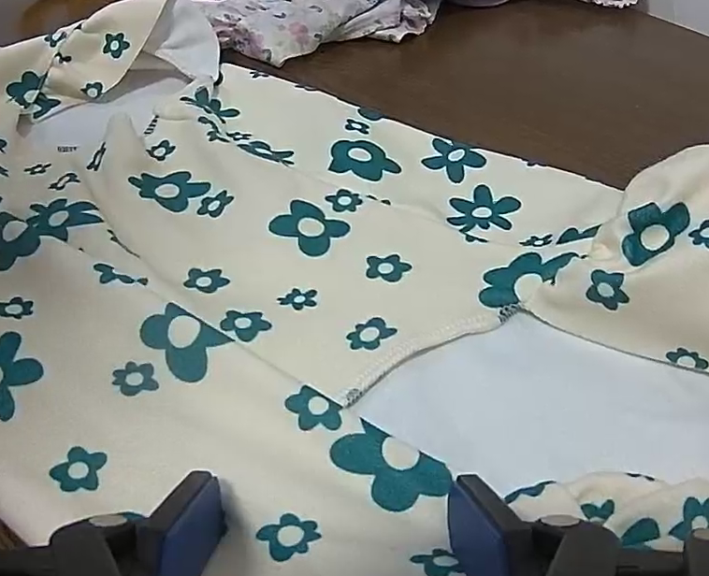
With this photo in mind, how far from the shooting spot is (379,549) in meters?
0.144

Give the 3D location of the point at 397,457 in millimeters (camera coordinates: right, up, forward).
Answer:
(11, -41, 165)

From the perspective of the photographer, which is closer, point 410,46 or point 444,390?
point 444,390

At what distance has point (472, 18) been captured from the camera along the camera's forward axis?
47.4 cm

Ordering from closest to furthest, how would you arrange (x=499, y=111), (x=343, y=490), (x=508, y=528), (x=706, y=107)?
1. (x=508, y=528)
2. (x=343, y=490)
3. (x=499, y=111)
4. (x=706, y=107)

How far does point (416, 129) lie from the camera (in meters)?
0.326

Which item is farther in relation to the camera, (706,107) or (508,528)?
(706,107)

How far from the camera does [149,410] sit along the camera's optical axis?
17.5 cm

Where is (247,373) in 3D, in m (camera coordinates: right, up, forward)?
(-0.029, -0.023, 0.184)

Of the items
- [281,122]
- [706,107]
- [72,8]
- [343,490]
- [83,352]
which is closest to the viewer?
[343,490]

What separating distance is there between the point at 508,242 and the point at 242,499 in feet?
0.449

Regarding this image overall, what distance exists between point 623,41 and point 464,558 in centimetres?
45.8

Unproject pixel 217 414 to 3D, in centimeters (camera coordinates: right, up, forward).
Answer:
(-3.5, -3.2, 17.4)

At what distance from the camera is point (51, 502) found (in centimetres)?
15.0

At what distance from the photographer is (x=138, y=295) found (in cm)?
20.4

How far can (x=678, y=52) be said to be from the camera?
0.469m

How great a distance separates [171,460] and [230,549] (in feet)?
0.101

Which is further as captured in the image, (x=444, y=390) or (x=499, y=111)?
(x=499, y=111)

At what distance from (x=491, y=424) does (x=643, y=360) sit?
0.059 m

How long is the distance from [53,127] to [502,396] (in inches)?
9.66

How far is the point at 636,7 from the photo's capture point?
0.566 m

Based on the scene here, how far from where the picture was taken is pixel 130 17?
0.332m

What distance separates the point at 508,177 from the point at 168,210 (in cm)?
13.4
